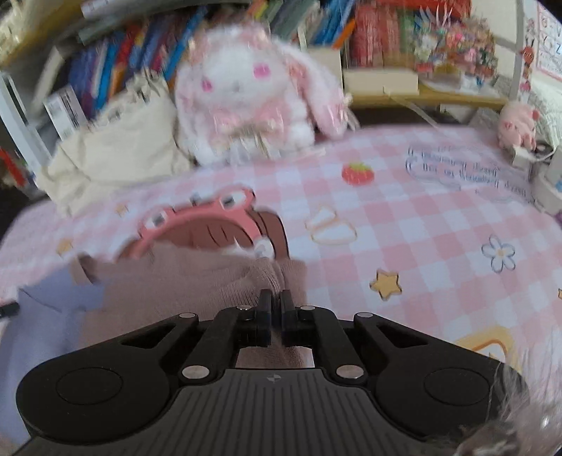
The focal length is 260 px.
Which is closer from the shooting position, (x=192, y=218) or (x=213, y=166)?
(x=192, y=218)

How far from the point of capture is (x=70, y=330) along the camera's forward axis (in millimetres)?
166

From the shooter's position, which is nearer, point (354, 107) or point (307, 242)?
point (307, 242)

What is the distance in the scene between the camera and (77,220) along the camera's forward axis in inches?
13.12

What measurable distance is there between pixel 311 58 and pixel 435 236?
237mm

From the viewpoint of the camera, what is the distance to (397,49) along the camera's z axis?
30.8cm

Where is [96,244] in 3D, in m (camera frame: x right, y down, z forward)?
(-0.227, 0.014, 0.285)

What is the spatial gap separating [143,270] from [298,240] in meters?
0.141

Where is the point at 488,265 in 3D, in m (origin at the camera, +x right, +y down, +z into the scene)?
(0.192, 0.029, 0.173)

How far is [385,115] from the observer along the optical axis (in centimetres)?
34.7

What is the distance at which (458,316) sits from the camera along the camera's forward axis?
0.508 feet

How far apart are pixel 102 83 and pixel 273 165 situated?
1.193 feet

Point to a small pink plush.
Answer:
(518,123)

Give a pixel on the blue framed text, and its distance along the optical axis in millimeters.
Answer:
[467,172], 252 millimeters

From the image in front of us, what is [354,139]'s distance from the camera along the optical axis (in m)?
0.327

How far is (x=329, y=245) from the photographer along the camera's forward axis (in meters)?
0.223

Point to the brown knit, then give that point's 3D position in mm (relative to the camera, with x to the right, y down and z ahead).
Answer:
[197,281], at (-56, 36, 189)

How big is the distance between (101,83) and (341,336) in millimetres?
523

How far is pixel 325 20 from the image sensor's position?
298 millimetres

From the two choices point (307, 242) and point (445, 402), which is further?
point (307, 242)
